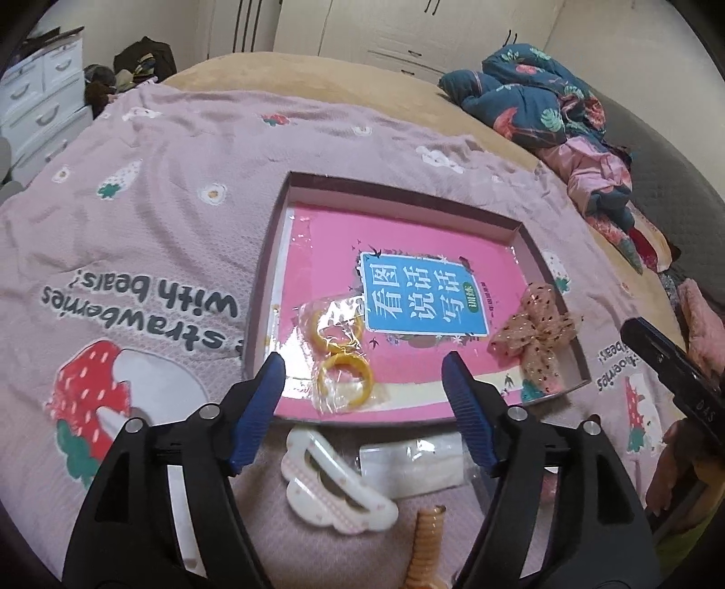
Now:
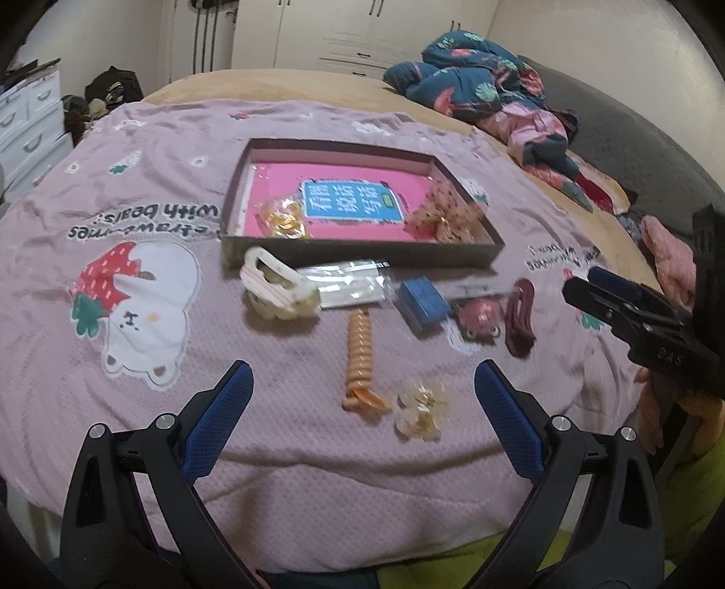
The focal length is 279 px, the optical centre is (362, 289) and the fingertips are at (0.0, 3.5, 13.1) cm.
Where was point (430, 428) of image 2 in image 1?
out of view
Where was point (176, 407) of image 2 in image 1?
out of view
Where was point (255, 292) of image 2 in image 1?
[312, 516]
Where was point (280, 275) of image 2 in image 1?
[345, 492]
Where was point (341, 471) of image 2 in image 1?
out of view
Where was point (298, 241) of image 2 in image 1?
[362, 419]
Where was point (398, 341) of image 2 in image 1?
[467, 524]
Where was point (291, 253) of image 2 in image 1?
[350, 429]
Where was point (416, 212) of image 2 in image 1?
[506, 327]
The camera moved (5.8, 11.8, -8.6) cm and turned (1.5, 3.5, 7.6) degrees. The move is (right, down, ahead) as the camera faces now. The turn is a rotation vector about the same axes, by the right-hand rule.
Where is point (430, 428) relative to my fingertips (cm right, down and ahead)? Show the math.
In image 1: out of view, so can't triangulate
Estimated depth ~ 17.2 cm
Right of the camera ~ 4.8 cm
Down from the camera ~ 9.7 cm
From the fingertips = (right, down, depth) - fingertips = (4.8, 9.7, 17.2) - (0.0, 3.5, 13.1) = (4.8, 6.2, 4.1) cm
Between the fingers? no
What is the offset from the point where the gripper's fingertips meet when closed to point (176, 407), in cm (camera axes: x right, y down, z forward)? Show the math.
In image 1: out of view, so can't triangulate
Estimated depth ~ 14.0 cm
Right of the camera ~ -12.1 cm
Down from the camera ~ 7.8 cm
From the fingertips = (right, down, depth) - fingertips = (-12.1, 7.8, 14.0) - (0.0, 3.5, 13.1) = (-12.1, 4.3, 0.9) cm
Between the fingers? no
